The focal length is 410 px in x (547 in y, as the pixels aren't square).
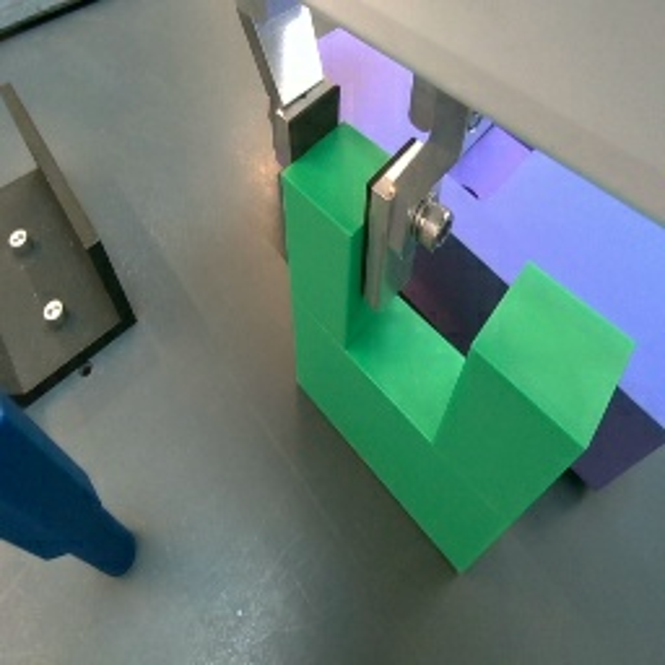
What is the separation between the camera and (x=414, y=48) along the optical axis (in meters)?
0.076

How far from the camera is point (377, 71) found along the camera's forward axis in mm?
234

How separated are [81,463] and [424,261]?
0.593ft

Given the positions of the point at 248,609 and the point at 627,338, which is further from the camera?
the point at 248,609

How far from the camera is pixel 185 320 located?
0.732 ft

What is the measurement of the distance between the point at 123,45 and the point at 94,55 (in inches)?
0.93

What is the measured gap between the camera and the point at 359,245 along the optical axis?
128 mm

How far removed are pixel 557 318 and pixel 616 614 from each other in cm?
12.4

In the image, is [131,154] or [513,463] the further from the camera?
[131,154]

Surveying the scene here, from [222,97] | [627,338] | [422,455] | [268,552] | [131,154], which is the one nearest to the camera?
[627,338]

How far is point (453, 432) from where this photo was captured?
13.1cm

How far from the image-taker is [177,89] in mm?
313

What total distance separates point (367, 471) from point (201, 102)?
0.243 metres

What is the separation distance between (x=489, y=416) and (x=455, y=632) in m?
0.089

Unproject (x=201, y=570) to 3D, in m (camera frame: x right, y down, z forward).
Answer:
(-0.052, 0.076, 0.170)

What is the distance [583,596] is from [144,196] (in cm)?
28.8

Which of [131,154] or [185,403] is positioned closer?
[185,403]

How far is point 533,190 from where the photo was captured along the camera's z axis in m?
0.195

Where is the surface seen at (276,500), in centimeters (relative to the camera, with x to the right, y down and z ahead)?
(-2.2, 5.7, 18.4)

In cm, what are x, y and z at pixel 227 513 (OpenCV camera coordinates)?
(-4.4, 6.1, 18.1)

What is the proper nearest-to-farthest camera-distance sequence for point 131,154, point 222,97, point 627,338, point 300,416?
point 627,338 → point 300,416 → point 131,154 → point 222,97

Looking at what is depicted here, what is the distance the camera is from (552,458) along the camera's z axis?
0.102 m

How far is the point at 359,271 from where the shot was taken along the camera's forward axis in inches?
5.36
